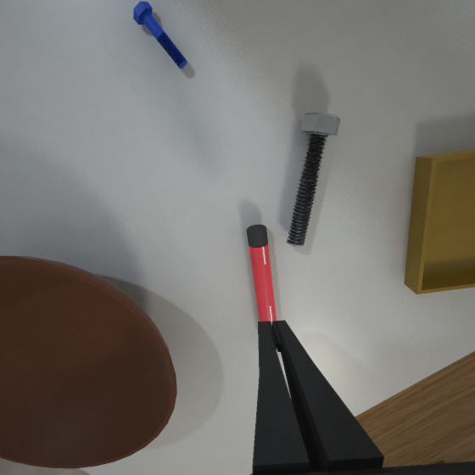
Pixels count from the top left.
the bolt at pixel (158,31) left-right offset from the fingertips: 0.058 m to the left
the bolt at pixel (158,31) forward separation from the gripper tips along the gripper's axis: 0.047 m
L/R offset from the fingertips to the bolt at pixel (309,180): 0.027 m to the right
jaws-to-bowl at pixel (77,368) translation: 0.151 m to the left, 0.085 m down, 0.060 m forward
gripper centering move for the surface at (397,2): 0.069 m to the right, 0.164 m up
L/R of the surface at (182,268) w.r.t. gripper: left
